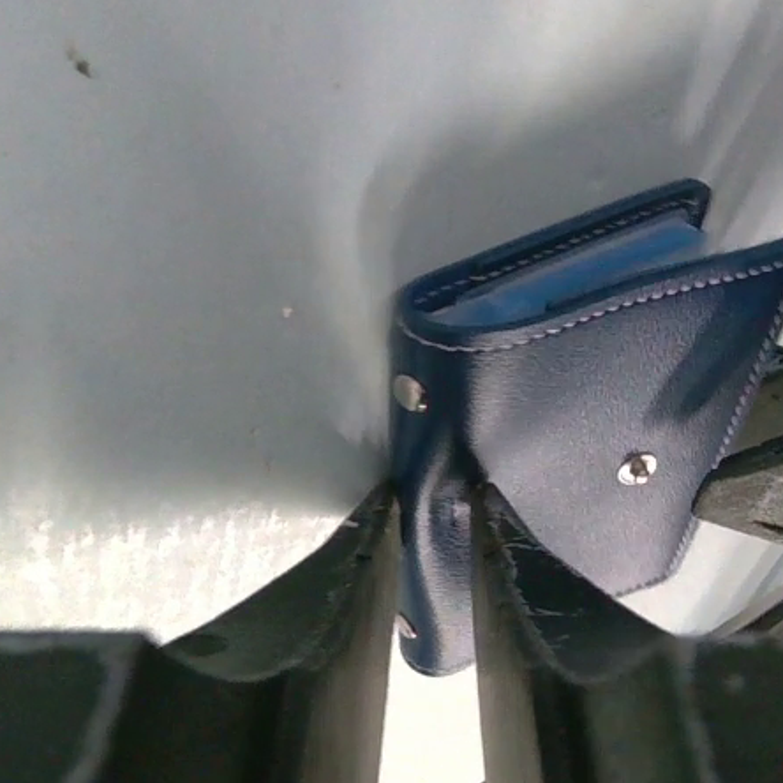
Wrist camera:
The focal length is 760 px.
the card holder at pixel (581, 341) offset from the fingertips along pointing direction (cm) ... 0.6
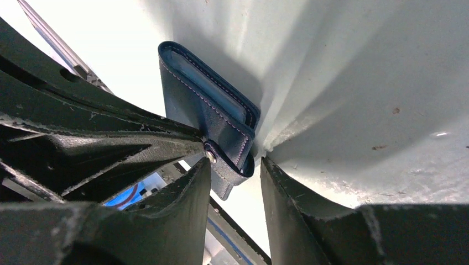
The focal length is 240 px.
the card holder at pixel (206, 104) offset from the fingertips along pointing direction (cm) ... 1.3
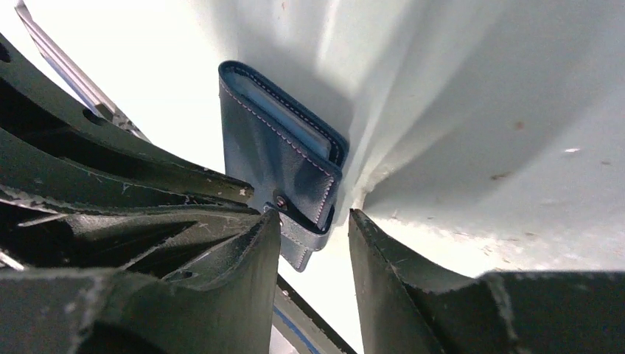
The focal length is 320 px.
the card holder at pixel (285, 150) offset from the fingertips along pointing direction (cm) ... 1.2
